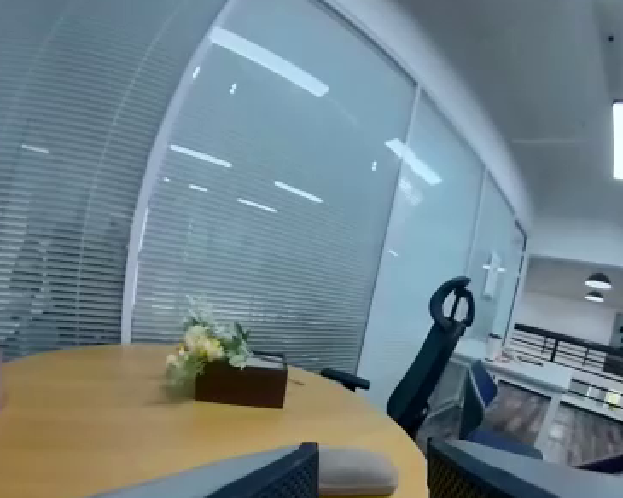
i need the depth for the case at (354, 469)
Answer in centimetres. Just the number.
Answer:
27.1
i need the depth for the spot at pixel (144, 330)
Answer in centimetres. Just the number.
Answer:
81.0
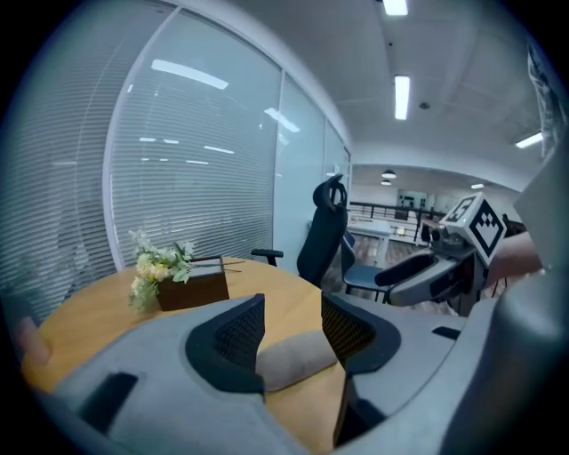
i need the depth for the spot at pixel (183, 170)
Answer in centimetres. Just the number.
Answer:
56.9
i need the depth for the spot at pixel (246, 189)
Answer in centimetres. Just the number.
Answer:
92.6
